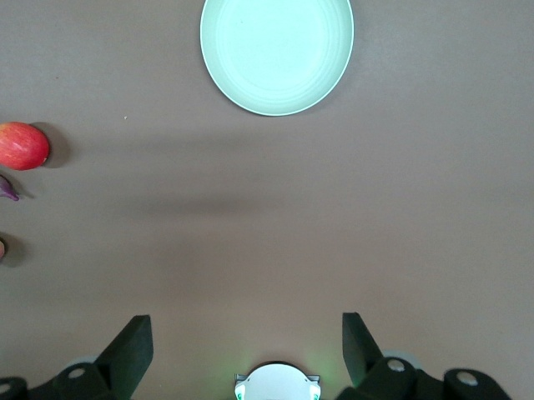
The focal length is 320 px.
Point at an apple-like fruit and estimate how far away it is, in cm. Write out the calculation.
Pixel: (25, 147)
Endpoints: (24, 123), (24, 169)
Size in pixels = 169 − 123 = 46 px
Actual size ≈ 7.3 cm
Depth = focal length × actual size / size in pixels = 320 × 7.3 / 46 = 50.8 cm
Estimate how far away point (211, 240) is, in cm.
60.3
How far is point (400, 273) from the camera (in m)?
0.62
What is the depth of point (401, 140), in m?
0.54
